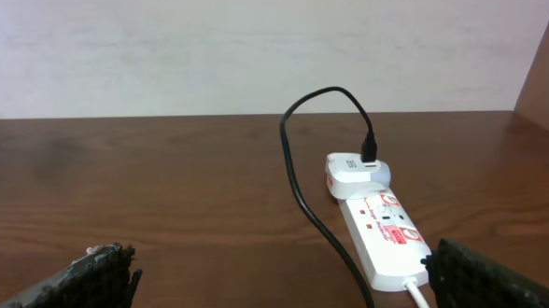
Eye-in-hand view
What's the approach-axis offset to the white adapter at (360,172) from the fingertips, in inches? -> About 9.2 in
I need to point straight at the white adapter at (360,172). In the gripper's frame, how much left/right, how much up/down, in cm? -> 9.7 cm right; 8.2 cm down
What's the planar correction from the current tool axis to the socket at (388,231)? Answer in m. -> 0.115 m right; 0.120 m down
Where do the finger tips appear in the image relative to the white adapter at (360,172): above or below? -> Below
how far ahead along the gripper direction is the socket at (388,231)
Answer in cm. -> About 17.6 cm
